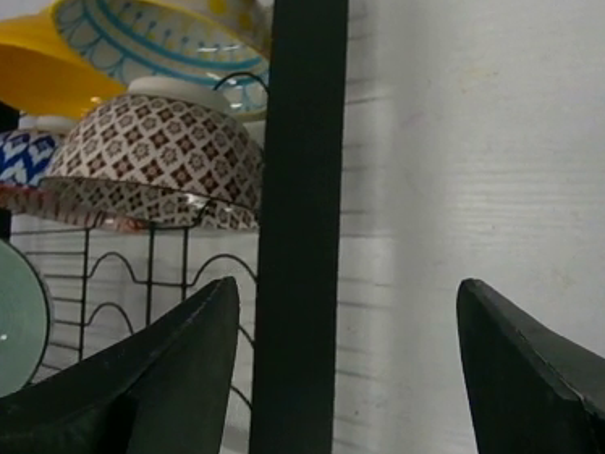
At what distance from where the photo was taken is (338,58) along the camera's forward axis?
0.300 meters

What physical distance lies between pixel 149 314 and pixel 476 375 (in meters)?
0.357

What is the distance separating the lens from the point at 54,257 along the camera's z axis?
0.565 metres

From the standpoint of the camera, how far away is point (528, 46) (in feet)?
0.871

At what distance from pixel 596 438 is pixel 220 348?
0.083 m

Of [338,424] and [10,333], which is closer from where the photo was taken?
[338,424]

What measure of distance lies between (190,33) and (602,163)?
0.244 metres

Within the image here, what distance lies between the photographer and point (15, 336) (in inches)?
15.14

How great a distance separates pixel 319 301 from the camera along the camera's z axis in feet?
0.943

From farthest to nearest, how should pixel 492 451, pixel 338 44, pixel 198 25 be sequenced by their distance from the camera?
pixel 198 25 > pixel 338 44 > pixel 492 451

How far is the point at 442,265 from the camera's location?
28.9cm

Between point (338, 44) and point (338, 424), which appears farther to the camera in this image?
point (338, 424)

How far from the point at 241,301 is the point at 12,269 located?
13.3 cm

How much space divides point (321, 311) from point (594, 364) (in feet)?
0.664

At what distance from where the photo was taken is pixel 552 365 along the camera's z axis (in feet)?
0.290

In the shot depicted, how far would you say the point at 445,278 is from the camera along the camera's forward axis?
11.31 inches

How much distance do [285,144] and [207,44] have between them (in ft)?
0.429

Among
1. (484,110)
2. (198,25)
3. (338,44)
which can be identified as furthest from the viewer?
(198,25)

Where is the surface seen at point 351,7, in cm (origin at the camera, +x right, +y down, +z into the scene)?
(2.7, -11.8, 33.9)

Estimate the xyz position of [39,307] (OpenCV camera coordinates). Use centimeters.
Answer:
(-15.0, 4.6, 37.8)

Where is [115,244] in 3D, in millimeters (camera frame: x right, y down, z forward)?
(-140, 13, 493)

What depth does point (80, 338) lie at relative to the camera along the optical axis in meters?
0.503

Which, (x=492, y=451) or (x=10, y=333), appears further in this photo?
(x=10, y=333)
